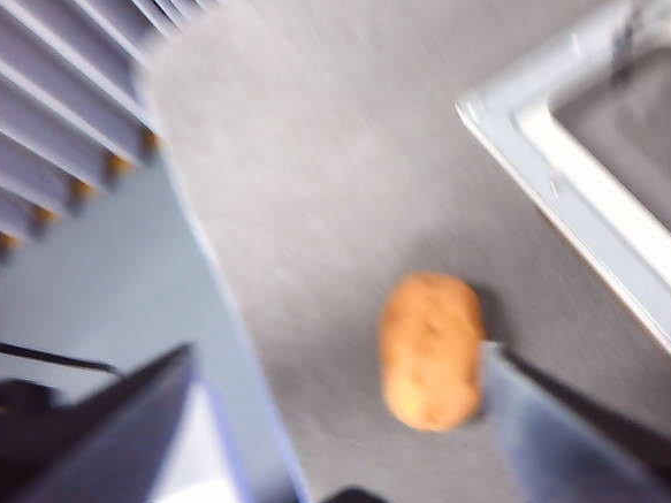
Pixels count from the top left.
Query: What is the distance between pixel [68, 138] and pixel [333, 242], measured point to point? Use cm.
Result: About 129.1 cm, straight-line.
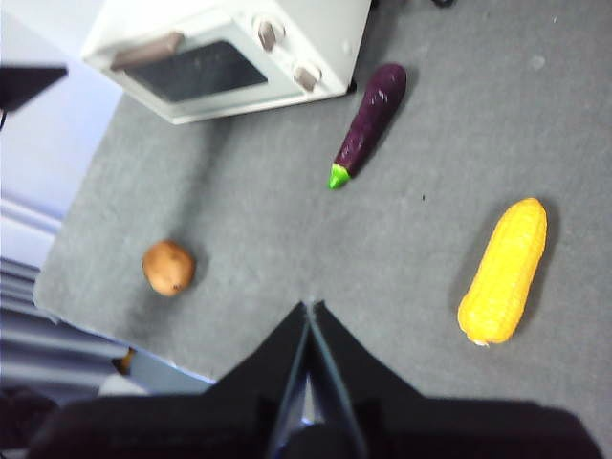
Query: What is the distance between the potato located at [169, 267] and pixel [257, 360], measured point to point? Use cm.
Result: About 52.2 cm, straight-line.
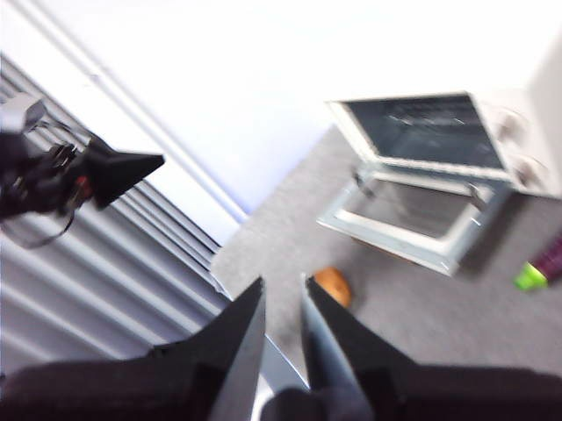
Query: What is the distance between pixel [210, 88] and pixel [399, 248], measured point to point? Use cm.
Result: About 119.2 cm, straight-line.
